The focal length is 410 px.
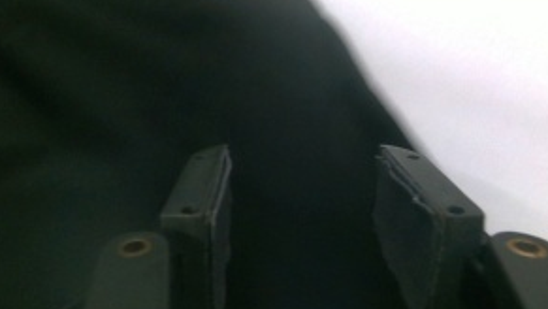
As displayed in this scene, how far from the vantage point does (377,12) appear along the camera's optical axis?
0.594 ft

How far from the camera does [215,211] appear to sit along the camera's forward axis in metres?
0.077

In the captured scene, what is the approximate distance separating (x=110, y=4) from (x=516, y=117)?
6.98 inches

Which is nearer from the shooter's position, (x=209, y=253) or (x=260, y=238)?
(x=209, y=253)

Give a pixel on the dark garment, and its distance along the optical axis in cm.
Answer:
[55, 97], 16.6 cm

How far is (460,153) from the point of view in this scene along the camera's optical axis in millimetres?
147

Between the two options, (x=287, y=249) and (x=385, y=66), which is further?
(x=385, y=66)

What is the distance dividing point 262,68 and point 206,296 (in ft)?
0.382

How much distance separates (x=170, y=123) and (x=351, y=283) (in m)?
0.092

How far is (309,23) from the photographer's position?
0.180 metres

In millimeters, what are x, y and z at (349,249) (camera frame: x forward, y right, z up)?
(131, 24, -30)

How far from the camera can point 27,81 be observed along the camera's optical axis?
169 mm

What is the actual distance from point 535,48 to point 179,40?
5.91 inches

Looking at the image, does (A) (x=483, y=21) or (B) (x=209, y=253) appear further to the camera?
(A) (x=483, y=21)

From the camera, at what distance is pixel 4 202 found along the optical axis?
14.3 cm

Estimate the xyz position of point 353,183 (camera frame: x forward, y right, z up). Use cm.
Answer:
(14.6, 2.8, -1.0)

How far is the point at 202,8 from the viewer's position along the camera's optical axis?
18.4cm

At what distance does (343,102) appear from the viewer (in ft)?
0.534
